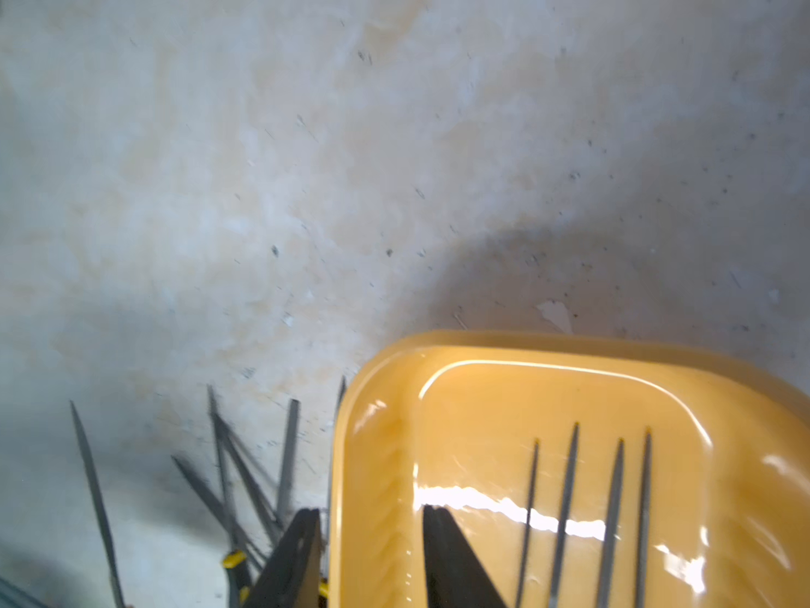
L/R of the blade located at (81, 435) w.r.t. gripper - Left
TCP to the blade located at (81, 435) along tool axis - 211 mm
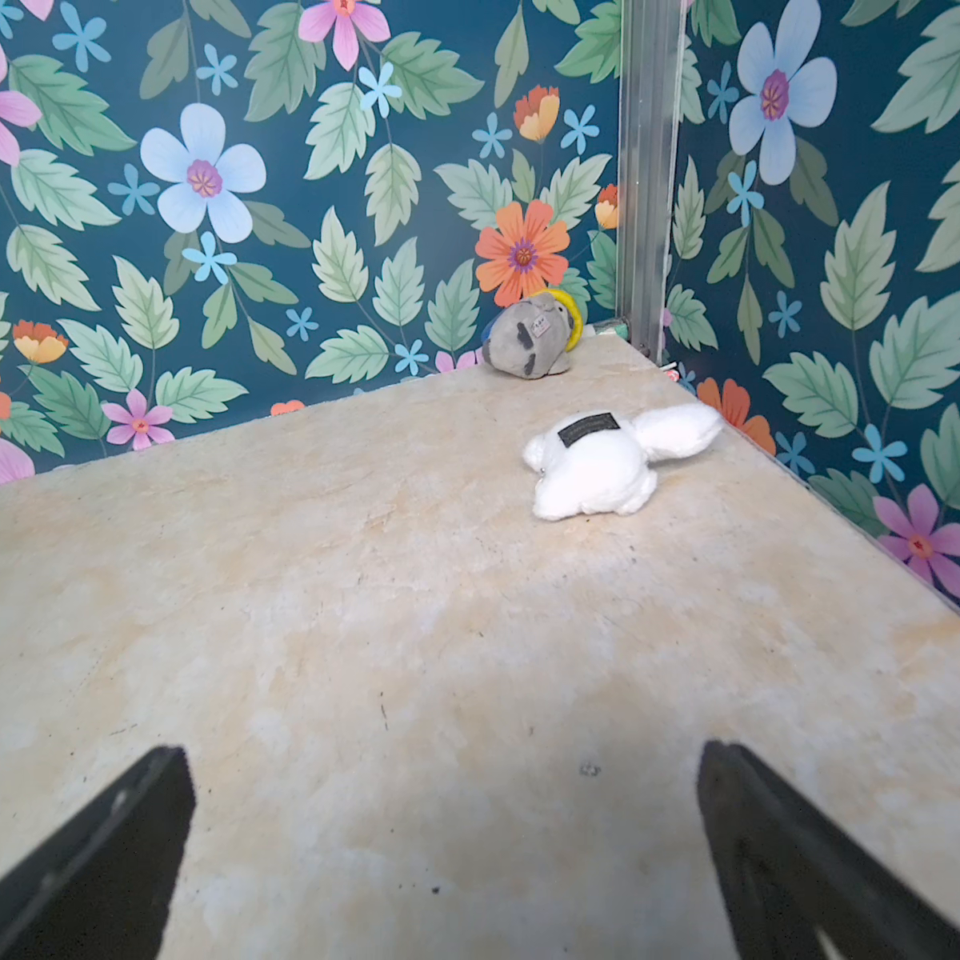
L/R of the white plush dog located at (591, 458) w.r.t. gripper - Right
TCP to the white plush dog located at (591, 458) along tool axis - 207 mm
